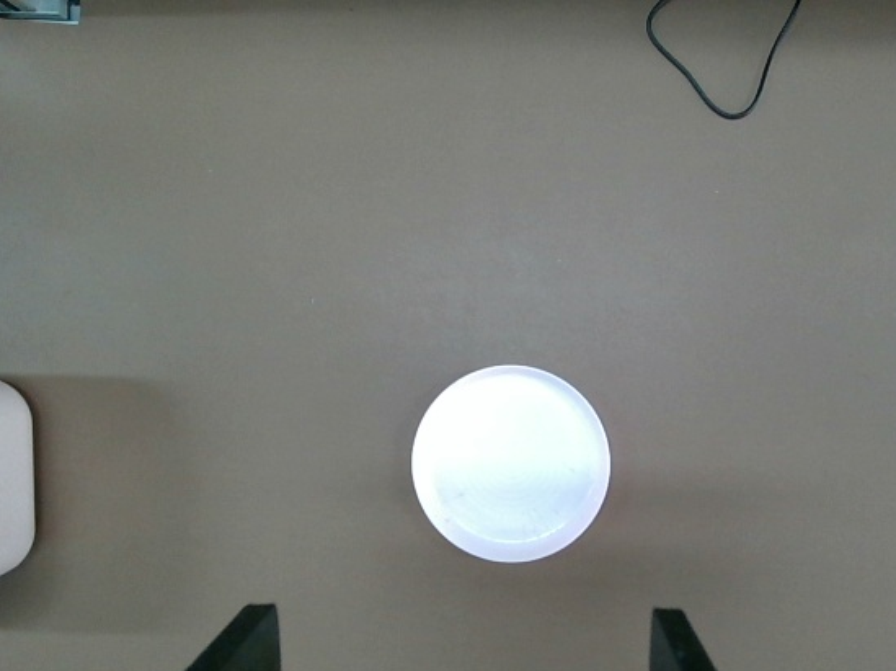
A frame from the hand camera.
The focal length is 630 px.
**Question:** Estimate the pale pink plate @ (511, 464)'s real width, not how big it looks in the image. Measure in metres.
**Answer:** 0.19 m.

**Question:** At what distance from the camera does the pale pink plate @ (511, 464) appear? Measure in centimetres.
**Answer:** 60 cm.

